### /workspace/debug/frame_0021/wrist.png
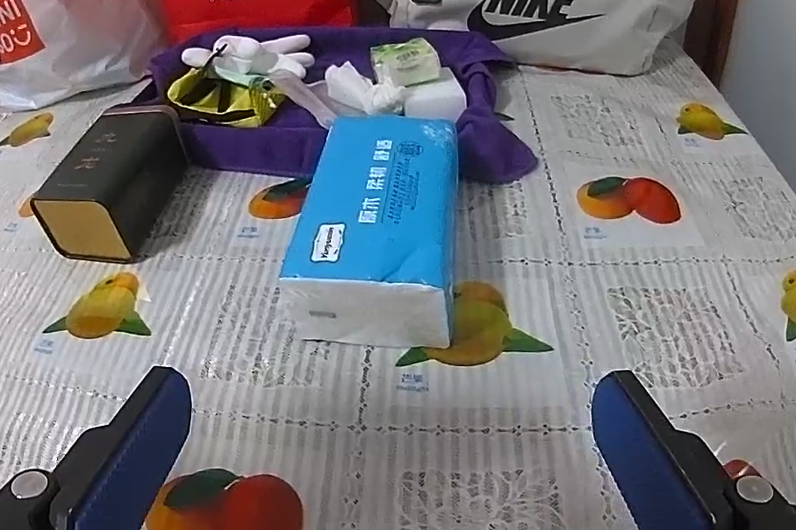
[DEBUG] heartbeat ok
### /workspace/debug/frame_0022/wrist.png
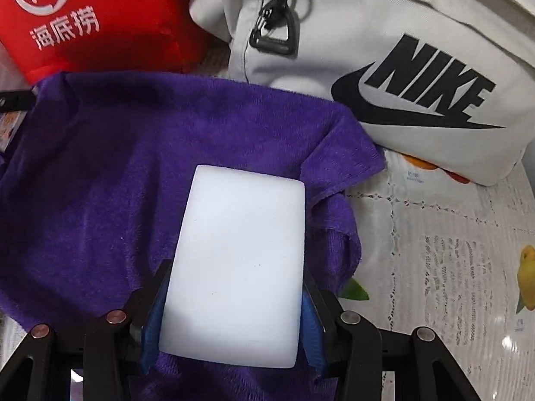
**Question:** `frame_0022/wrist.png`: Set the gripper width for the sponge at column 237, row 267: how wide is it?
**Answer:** Approximately 5.1 cm

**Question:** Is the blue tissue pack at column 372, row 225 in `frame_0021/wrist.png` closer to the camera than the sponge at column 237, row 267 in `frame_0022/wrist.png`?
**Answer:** No

